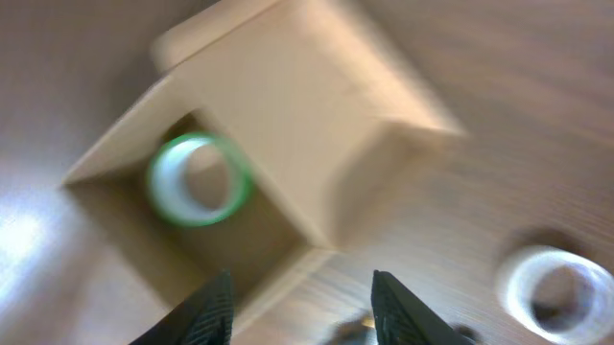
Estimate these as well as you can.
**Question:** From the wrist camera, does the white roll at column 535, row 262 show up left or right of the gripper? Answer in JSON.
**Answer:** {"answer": "right"}

